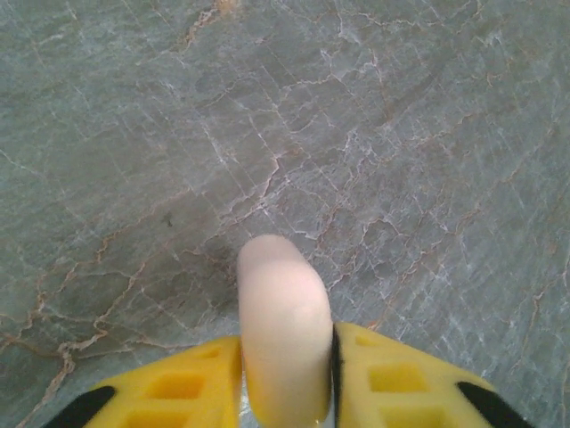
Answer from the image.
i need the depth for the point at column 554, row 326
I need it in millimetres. around 261 mm
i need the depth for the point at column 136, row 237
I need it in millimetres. around 127 mm
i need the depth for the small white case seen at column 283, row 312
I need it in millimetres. around 74 mm
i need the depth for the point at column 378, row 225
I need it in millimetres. around 184 mm
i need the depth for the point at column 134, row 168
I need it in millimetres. around 128 mm
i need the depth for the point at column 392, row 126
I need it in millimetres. around 195 mm
